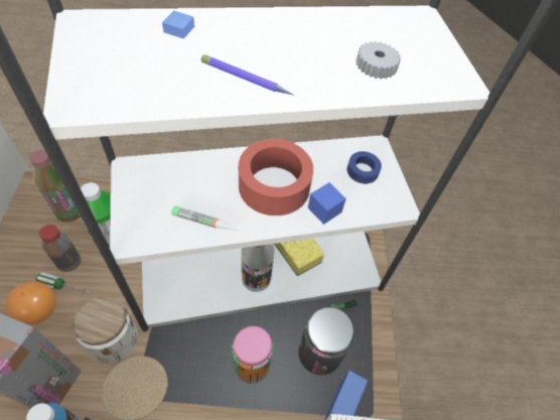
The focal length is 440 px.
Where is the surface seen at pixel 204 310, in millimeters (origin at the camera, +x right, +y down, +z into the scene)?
(-135, 184, 821)

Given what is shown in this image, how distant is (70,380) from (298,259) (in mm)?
428

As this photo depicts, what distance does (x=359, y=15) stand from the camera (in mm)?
547

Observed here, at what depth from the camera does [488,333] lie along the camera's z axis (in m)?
1.821

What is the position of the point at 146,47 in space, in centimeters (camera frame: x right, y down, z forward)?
(-13.8, -17.0, 47.9)

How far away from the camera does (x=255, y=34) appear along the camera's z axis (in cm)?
50.7

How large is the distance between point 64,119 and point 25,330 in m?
0.325

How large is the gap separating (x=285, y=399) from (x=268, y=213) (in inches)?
13.18

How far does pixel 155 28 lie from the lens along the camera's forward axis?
499 millimetres

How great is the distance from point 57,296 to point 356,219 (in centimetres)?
56.3

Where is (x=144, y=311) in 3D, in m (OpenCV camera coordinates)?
(-0.240, 0.182, 0.814)

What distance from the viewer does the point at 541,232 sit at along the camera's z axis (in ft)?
7.034

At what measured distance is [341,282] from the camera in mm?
870

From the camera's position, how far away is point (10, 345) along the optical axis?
1.908 feet

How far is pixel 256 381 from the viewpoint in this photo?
753 millimetres

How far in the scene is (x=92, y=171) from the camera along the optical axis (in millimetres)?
2172
